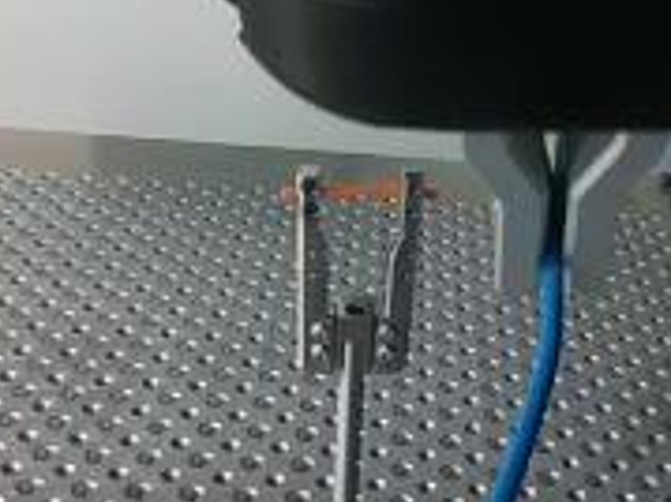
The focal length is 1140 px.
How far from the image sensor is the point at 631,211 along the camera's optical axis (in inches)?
26.91

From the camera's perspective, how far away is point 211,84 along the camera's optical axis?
3.950 ft

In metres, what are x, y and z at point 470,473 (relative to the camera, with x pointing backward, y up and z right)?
(-0.459, -0.090, 0.055)

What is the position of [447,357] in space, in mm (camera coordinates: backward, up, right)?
(-534, -50, 53)

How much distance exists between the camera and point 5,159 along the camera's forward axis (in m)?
0.71

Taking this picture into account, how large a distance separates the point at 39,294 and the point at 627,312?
0.960ft

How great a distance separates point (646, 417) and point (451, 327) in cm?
10.7

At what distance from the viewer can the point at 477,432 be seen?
48.3cm

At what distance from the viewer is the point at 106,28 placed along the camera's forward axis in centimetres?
118.1

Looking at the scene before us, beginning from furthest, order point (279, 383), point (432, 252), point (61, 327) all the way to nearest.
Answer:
point (432, 252)
point (61, 327)
point (279, 383)

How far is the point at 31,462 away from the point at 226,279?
0.527ft

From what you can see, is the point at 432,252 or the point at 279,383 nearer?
the point at 279,383

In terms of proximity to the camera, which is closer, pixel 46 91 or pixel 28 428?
pixel 28 428

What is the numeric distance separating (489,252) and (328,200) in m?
0.11

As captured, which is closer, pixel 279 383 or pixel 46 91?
pixel 279 383

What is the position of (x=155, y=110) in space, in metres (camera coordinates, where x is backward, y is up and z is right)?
(-1.222, 0.148, -0.187)

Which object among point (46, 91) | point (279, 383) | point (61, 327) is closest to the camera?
point (279, 383)

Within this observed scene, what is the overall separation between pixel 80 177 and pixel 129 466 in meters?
0.27

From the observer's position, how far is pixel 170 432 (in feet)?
1.57

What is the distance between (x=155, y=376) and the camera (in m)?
0.51

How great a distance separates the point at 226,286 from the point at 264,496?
6.37 inches

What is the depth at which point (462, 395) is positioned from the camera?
507 mm

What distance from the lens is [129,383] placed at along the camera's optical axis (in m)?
0.51
